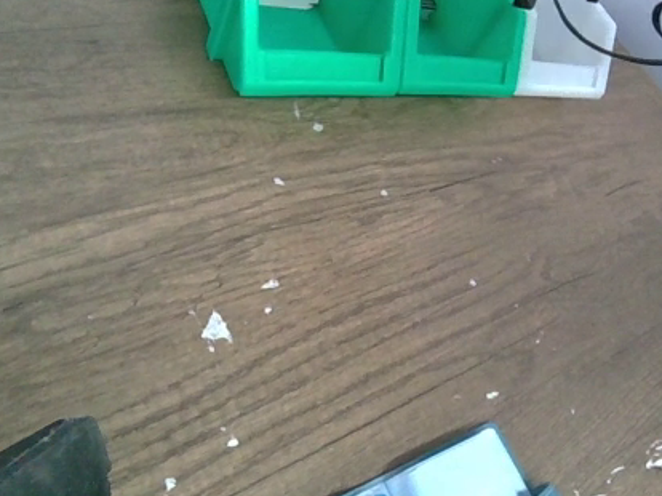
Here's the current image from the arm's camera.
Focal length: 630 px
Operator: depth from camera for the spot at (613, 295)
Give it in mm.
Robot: 466
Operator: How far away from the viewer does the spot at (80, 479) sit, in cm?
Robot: 9.3
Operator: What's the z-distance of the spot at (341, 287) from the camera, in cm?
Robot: 37.6
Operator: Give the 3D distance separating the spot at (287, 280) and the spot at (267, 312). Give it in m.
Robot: 0.025
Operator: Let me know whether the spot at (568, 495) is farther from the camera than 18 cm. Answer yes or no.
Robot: Yes
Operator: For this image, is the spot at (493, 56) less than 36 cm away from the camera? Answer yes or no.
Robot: No
